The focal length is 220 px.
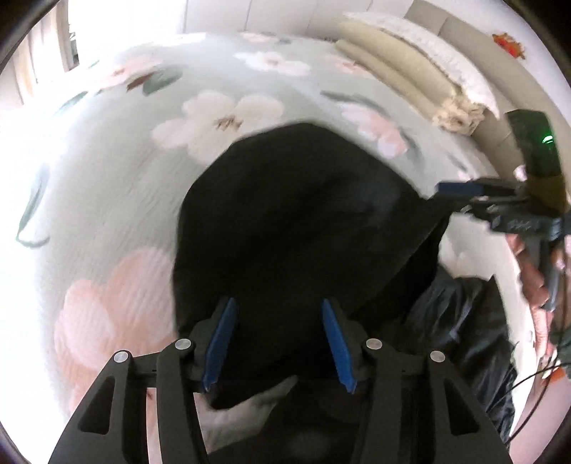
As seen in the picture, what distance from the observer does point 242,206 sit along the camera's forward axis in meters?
0.14

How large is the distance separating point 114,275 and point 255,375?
0.12m

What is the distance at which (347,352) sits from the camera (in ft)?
0.23

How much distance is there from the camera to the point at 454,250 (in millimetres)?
250

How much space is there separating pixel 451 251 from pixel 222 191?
301mm

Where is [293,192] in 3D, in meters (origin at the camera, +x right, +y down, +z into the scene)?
(0.008, -0.034, 0.145)

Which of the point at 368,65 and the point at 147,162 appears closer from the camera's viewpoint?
the point at 147,162

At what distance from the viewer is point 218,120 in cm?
22.6

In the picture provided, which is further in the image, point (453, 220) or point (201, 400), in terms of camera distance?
point (453, 220)

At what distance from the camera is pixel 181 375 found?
5.5 centimetres

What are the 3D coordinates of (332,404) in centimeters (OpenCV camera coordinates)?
(3.5, 11.6, 12.5)

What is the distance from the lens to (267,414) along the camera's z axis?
121mm

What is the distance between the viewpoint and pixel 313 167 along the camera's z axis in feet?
0.48

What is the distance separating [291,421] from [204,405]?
0.06 metres

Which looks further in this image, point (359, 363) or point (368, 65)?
point (368, 65)

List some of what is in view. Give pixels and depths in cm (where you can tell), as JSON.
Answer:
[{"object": "floral bed", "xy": [107, 186], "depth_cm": 15.8}, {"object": "black hooded garment", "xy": [303, 221]}]

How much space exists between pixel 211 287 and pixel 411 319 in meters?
0.18

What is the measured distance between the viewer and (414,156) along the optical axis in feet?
1.05
